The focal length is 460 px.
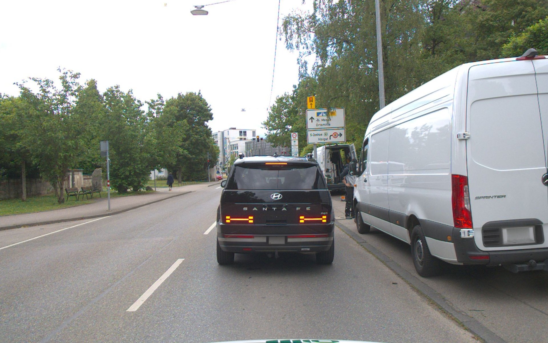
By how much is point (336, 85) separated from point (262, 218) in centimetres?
1747

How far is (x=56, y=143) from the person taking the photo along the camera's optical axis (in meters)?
22.1

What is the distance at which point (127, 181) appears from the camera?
1321 inches

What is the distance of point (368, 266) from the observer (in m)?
7.37

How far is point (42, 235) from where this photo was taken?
12966mm

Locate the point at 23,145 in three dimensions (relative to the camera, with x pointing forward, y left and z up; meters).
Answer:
(22.36, 12.36, 1.06)

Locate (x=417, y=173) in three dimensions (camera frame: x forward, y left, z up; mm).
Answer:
(6578, -1983, -72)

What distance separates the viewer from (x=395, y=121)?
308 inches

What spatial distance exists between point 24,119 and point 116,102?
980 centimetres

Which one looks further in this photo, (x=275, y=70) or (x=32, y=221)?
(x=275, y=70)

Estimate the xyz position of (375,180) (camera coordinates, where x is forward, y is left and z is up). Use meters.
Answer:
(9.03, -1.91, -0.22)

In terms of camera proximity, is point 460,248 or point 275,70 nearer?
point 460,248

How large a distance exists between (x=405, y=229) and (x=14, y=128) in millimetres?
24514

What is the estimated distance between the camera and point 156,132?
3567cm

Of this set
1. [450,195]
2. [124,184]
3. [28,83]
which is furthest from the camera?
[124,184]

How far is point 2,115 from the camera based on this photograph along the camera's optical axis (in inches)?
992

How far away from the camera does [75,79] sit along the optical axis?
22.6 metres

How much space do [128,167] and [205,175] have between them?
1566 inches

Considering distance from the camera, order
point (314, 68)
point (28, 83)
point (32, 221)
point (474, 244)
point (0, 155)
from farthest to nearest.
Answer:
point (0, 155)
point (314, 68)
point (28, 83)
point (32, 221)
point (474, 244)

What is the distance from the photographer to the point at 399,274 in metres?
6.72

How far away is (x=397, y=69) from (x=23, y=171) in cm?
2385

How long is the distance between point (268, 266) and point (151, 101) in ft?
104

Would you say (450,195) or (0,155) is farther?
(0,155)
